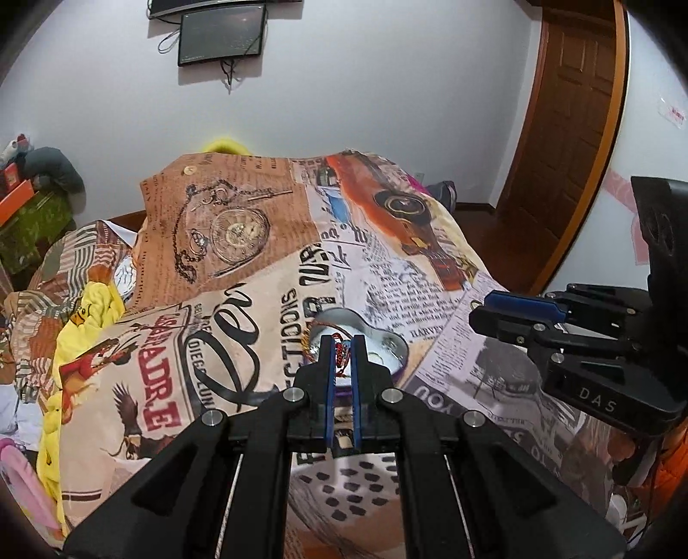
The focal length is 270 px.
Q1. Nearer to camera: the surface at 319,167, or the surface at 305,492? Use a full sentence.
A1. Between the surface at 319,167 and the surface at 305,492, the one more in the foreground is the surface at 305,492.

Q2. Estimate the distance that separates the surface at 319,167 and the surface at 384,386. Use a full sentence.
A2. The distance of the surface at 319,167 from the surface at 384,386 is about 29.8 inches.

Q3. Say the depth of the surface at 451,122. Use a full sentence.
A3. The distance between the lens and the surface at 451,122 is 56.0 inches.

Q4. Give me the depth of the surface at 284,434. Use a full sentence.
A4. Seen from the camera, the surface at 284,434 lies at a depth of 2.4 inches.

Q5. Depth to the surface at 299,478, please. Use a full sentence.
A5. The z-distance from the camera to the surface at 299,478 is 6.1 inches.

